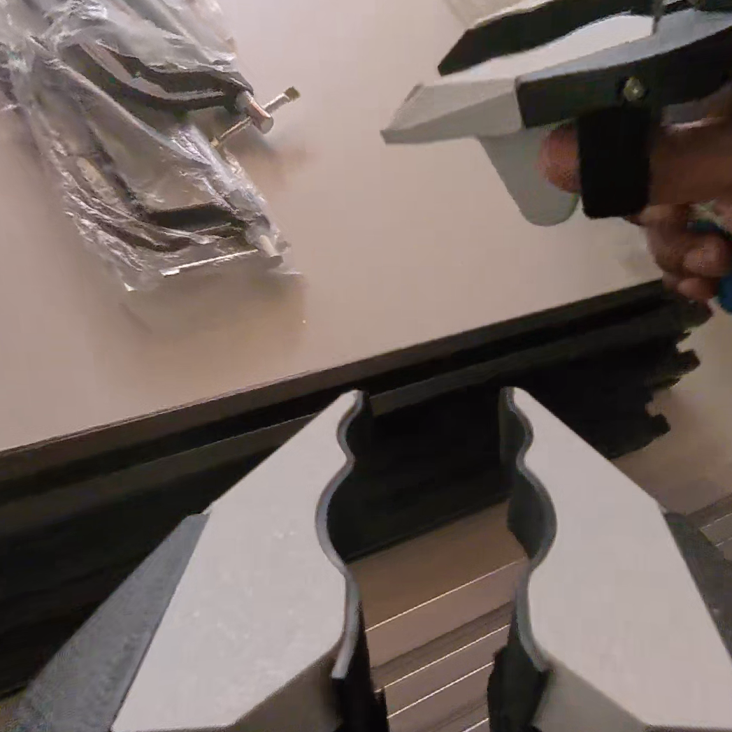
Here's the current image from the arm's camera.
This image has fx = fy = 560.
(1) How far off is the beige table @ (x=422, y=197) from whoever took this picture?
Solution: 15.3 inches
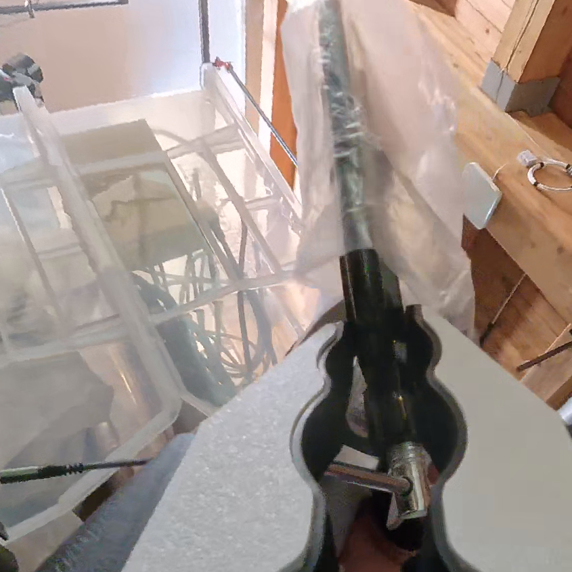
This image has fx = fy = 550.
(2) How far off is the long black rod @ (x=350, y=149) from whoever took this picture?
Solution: 5.8 inches
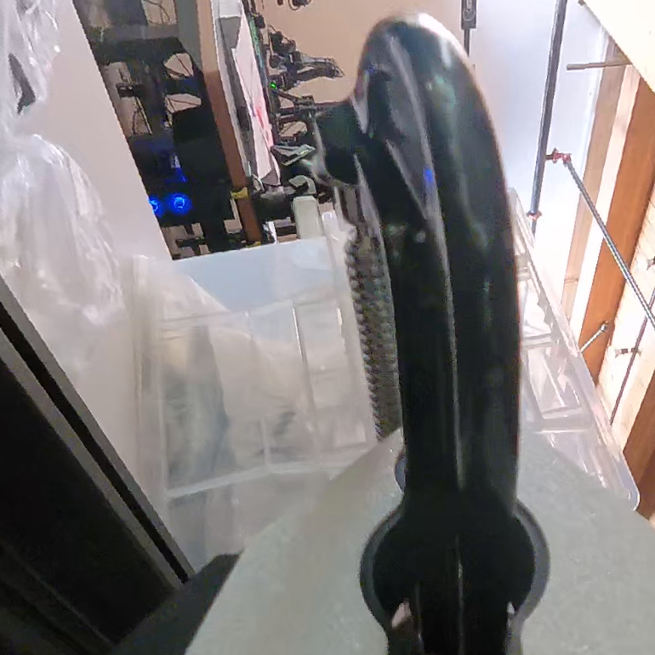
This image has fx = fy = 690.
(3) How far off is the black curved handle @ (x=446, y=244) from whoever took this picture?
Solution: 3.5 inches
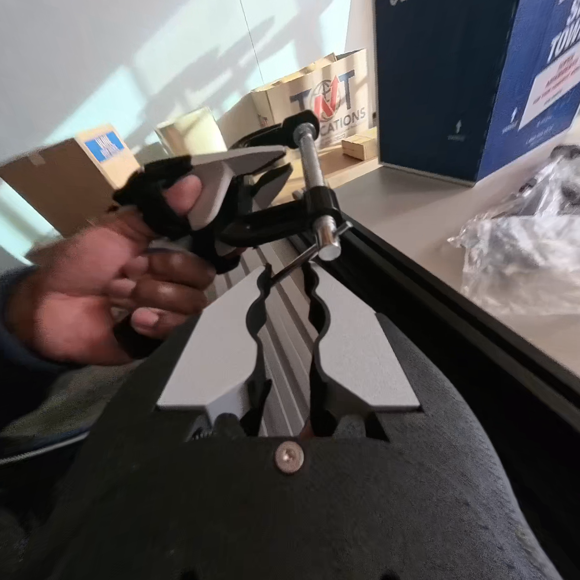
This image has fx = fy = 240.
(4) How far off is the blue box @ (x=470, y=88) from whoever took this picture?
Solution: 12.7 inches
